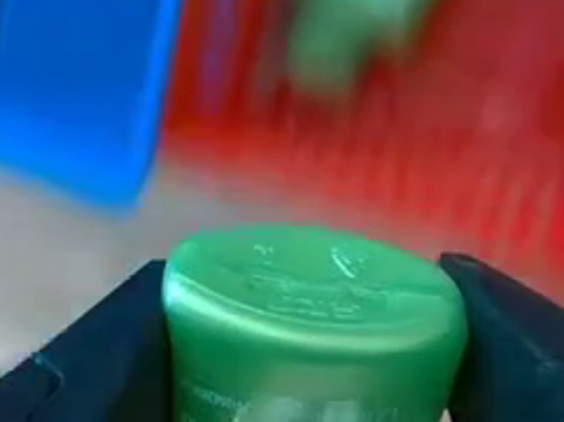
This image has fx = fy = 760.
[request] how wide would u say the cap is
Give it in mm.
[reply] approximately 34 mm
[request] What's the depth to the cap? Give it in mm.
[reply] approximately 83 mm
